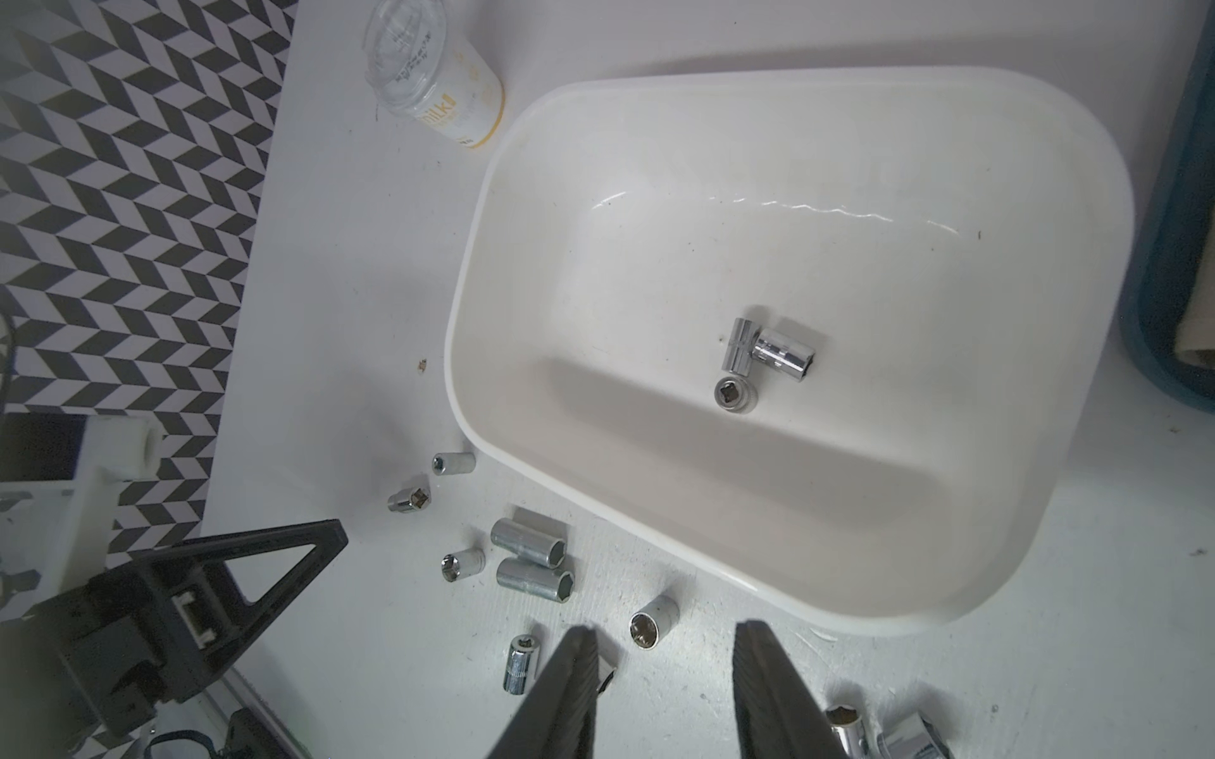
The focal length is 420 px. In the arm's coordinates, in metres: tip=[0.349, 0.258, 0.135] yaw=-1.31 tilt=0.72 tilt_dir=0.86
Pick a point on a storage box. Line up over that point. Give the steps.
Storage box: pixel (855, 264)
Going straight down, the gripper lands at: (714, 571)
Error right in the image ~ 0.050 m
Error up in the image ~ 0.115 m
Image right, in the arm's axes = (cos(yaw), sin(yaw)) = (cos(-1.31), sin(-1.31)) = (0.258, -0.966)
Image up, in the arm's axes = (-sin(yaw), cos(yaw)) = (0.966, 0.258)
Move = error right * image right + error up * image up = 0.050 * (0.258, -0.966) + 0.115 * (0.966, 0.258) = (0.124, -0.019) m
New position = tip + move = (0.349, 0.258) + (0.124, -0.019) = (0.473, 0.239) m
Length of the move = sqrt(0.124**2 + (-0.019)**2) = 0.125 m
Lined up already (within 0.02 m)? 0.125 >= 0.02, so no
